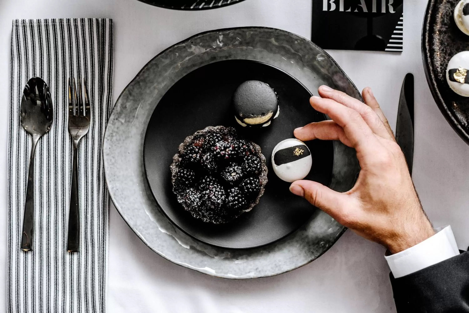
Q: How far off is the black spoon at (36, 129) from whoever took this picture?
A: 23.1 inches
Q: Edge to edge, how wide is the grey hammered charger plate at (139, 119)?
A: 11.5 inches
Q: Teleop here, how wide is the blackberry tart at (218, 174) so I can set the jaws?
A: 4.1 inches
Q: the depth at the black ceramic plate at (217, 110)?
A: 22.9 inches
Q: Give your best guess for how wide the black ceramic plate at (217, 110) is.
A: 8.5 inches
Q: I need the width of the black knife at (406, 120).
A: 0.7 inches
Q: Give the true size of the black spoon at (36, 129) along its longest axis.
A: 7.9 inches
Q: Please compute the straight-line distance between the blackberry tart at (218, 174) and the black spoon at (36, 129).
A: 8.8 inches
